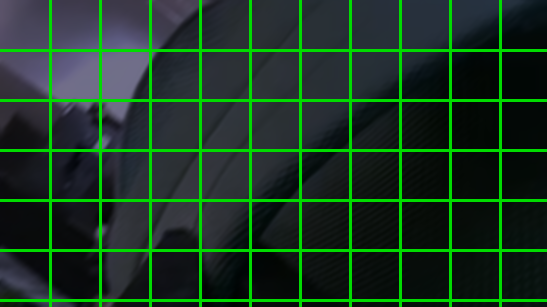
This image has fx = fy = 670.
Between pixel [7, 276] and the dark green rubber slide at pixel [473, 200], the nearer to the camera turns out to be the dark green rubber slide at pixel [473, 200].
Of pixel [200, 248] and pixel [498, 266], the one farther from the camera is pixel [498, 266].
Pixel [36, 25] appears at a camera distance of 433 cm.
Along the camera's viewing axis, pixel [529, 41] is 14 cm out.
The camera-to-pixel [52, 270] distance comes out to 334 cm.
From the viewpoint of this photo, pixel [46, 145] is 333 cm away.
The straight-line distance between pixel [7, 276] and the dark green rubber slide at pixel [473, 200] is 356 cm.
